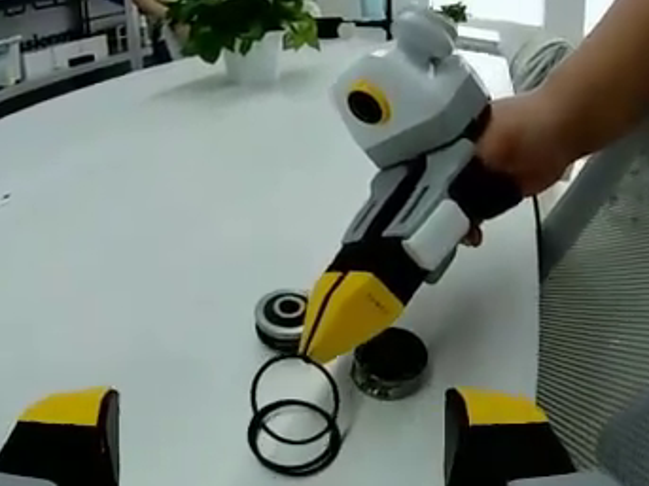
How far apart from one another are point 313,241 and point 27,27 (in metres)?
2.711

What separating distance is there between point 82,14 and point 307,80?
226.2cm

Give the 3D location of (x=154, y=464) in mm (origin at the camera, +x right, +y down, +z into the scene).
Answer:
(-85, 116, 170)

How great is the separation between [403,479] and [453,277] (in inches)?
6.76

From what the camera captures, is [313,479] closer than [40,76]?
Yes

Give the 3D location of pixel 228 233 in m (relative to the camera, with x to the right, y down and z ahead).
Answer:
(-0.086, -0.008, 0.349)

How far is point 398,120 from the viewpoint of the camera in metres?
0.209

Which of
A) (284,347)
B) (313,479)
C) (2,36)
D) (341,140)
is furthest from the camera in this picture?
(2,36)

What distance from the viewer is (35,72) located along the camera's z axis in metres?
1.708

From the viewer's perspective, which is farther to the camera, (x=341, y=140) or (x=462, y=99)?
(x=341, y=140)

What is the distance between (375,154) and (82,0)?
2.871 meters

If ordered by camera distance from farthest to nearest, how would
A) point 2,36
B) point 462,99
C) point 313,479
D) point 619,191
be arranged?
point 2,36
point 619,191
point 462,99
point 313,479

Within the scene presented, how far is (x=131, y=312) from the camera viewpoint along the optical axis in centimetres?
26.0

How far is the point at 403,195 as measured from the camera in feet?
0.753

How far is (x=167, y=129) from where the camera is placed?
23.86 inches

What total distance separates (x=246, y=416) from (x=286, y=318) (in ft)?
0.212

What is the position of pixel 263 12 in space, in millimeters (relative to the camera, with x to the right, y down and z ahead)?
(-127, -500, 759)

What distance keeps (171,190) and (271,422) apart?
30.5 cm

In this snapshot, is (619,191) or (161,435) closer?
(161,435)

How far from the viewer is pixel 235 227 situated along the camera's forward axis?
356 millimetres

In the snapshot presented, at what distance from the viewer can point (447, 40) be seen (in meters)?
0.189

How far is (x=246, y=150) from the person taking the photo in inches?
20.31

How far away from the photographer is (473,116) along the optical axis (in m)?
0.202
